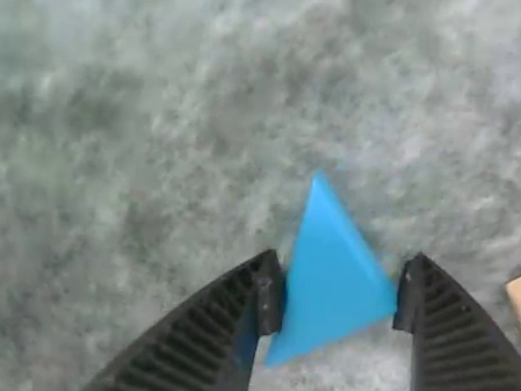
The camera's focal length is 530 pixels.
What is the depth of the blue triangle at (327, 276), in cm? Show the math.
True span ~ 2.6 cm
Edge pixels: (290, 268), (396, 293)
Apparent span = sqrt((396 - 290)**2 + (293 - 268)**2) = 109 px
Distance = focal length * true span / apparent span = 530 * 2.6 / 109 = 12.6 cm
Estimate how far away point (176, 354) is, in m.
0.094
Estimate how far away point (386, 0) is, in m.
0.108
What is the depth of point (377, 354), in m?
0.136
